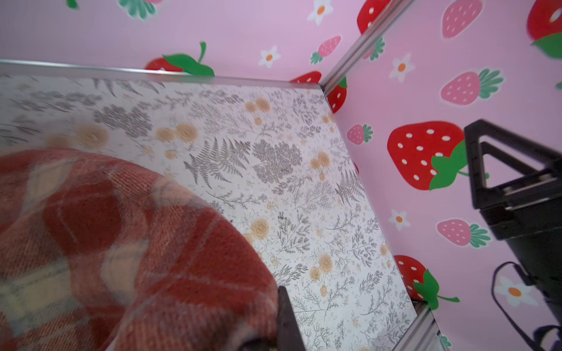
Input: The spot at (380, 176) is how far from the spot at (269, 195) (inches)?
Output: 15.0
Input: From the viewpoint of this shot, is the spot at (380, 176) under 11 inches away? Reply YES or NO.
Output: NO
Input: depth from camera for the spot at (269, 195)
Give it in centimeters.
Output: 44.5
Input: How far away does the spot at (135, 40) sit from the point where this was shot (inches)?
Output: 13.8
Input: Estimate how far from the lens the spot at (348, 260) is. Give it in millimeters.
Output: 496
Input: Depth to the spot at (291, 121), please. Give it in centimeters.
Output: 54.7
